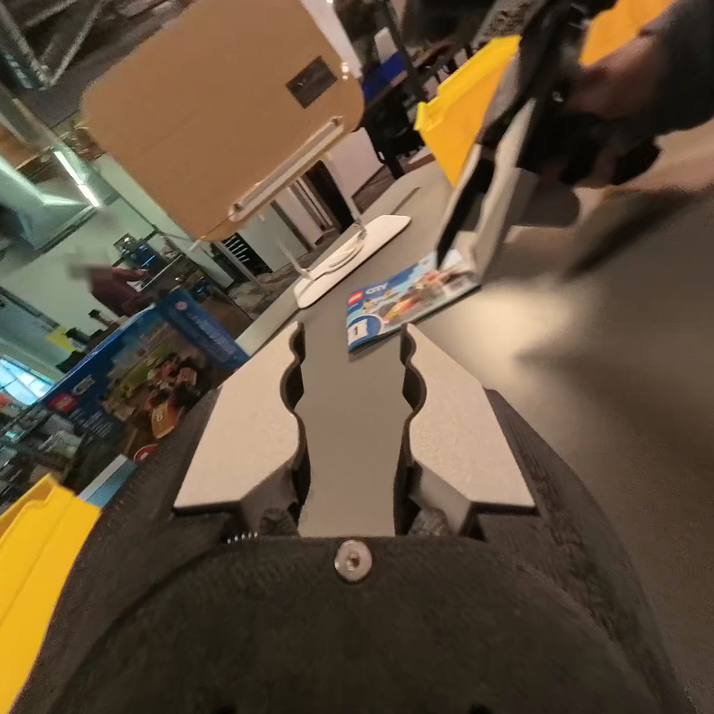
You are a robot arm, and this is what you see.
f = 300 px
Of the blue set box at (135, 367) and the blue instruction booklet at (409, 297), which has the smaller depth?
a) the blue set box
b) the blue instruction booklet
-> b
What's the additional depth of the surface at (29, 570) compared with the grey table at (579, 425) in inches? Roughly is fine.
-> 2 inches
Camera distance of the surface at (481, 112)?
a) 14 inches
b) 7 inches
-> a
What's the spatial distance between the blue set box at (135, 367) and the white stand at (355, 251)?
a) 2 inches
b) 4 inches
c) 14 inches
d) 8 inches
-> c
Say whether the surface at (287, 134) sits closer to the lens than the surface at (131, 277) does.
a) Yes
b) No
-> a
